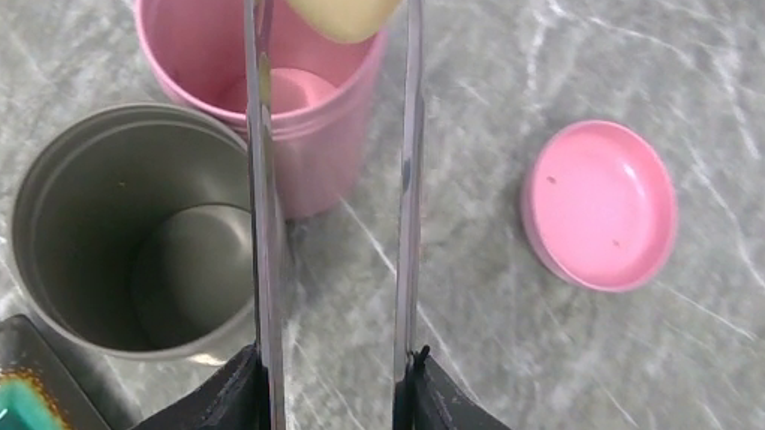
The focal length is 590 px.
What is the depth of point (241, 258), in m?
0.384
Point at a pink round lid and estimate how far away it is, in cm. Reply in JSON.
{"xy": [598, 200], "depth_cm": 40.1}
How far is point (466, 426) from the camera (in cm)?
9.5
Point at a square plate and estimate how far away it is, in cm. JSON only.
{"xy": [5, 385], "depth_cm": 34.5}
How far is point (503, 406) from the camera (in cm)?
38.6
